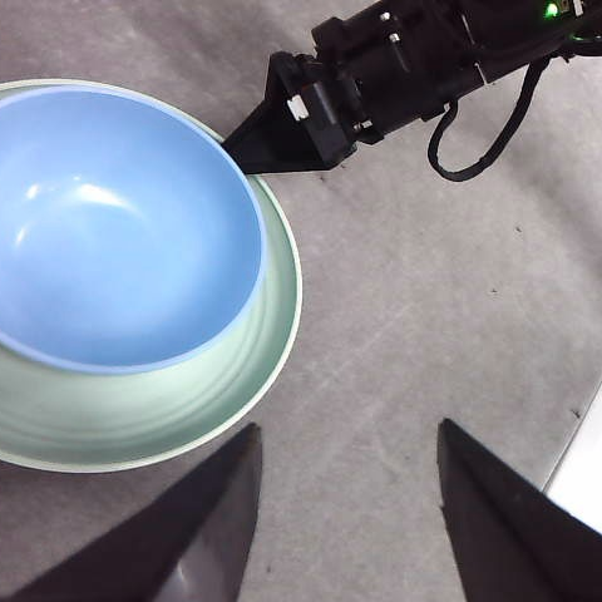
forward gap from the jaw tips along the approach axis to the bowl seen at (x=90, y=225):
0.18 metres
the plate seen at (x=129, y=420) offset from gripper (L/R):
left 0.10 metres
the plate seen at (x=129, y=420) approach depth from the jaw tips:
0.11 metres
lateral correction for the bowl seen at (x=90, y=225):
left
